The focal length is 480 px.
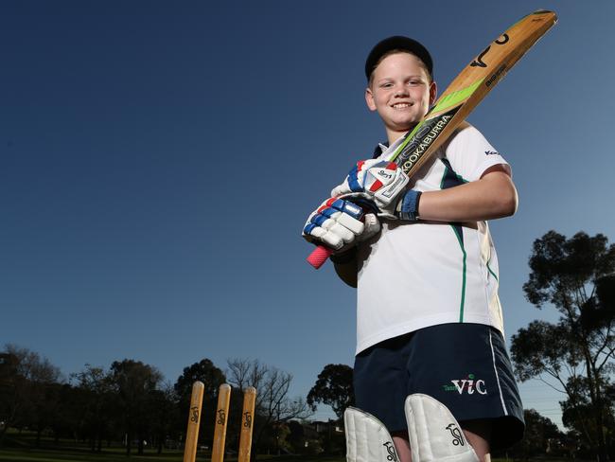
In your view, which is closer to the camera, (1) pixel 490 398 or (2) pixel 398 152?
(1) pixel 490 398

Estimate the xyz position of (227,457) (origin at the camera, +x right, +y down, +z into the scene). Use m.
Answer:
(-8.38, 23.76, 50.38)

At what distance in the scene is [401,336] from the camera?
5.89 feet

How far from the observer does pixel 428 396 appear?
5.01 feet

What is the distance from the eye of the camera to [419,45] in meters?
2.33

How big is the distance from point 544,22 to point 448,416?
5.78ft

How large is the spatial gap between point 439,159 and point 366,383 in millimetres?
992

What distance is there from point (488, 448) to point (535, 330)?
27.2m

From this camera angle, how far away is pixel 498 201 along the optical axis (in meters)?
1.78

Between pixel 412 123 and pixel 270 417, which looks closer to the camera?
pixel 412 123

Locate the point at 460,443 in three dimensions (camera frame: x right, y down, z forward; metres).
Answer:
(0.47, 0.65, 1.48)

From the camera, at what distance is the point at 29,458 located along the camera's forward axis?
2922 cm

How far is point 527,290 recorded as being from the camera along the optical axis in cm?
2731

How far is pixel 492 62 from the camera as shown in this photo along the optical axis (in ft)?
6.88

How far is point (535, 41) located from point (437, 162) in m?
0.74

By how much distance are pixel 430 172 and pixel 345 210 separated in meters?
0.42

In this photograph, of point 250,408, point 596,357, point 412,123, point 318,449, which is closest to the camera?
point 412,123

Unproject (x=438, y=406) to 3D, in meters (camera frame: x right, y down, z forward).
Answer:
(0.41, 0.55, 1.51)

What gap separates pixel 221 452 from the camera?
13203 millimetres

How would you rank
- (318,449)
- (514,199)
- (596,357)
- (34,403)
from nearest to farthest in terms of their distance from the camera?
(514,199) < (596,357) < (34,403) < (318,449)

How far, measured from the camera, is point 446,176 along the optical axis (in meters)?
2.03

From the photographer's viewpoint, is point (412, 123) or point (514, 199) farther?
point (412, 123)

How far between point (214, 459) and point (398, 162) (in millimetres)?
13458
